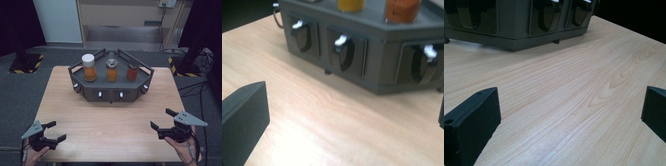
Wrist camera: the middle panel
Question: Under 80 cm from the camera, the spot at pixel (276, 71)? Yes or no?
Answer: Yes.

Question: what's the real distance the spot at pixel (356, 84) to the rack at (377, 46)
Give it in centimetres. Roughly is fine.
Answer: That's roughly 11 cm.

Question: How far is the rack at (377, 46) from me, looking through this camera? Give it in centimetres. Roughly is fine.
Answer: The camera is 28 cm from the rack at (377, 46).

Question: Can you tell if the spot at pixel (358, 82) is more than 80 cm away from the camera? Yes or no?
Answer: No.

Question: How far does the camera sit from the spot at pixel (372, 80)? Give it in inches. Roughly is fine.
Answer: That's 13 in.

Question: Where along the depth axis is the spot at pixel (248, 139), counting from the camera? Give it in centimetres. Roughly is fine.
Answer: 8 cm or so.

